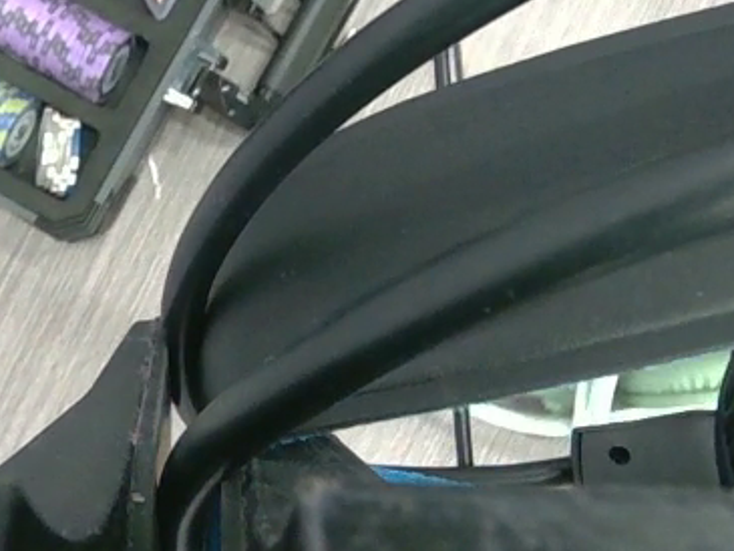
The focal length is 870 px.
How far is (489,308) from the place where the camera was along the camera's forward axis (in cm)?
8.3

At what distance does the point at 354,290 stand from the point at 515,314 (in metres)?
0.02

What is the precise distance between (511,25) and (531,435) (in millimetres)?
222

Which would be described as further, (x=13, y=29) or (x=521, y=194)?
(x=13, y=29)

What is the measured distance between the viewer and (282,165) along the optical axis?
10.4 cm

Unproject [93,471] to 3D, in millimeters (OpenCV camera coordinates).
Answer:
(-26, 19, 81)

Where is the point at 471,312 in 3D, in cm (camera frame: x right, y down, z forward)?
(0.9, 0.3, 8.3)

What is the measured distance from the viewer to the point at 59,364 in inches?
18.39

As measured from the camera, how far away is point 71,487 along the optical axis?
0.08 metres

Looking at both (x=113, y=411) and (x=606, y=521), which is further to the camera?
(x=113, y=411)

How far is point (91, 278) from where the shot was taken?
47.0 cm

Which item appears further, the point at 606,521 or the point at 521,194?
the point at 521,194

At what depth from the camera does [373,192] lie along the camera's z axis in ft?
0.34

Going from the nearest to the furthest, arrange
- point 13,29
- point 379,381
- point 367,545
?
point 367,545
point 379,381
point 13,29

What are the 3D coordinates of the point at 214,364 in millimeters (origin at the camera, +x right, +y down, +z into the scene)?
(-19, 11, 109)

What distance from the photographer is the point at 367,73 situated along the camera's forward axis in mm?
96

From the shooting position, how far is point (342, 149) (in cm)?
11.1

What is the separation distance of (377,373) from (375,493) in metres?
0.05

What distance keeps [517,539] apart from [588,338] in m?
0.05

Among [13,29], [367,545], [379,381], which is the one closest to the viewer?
[367,545]

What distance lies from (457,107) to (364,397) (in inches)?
1.44

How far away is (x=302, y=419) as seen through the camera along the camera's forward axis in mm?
91
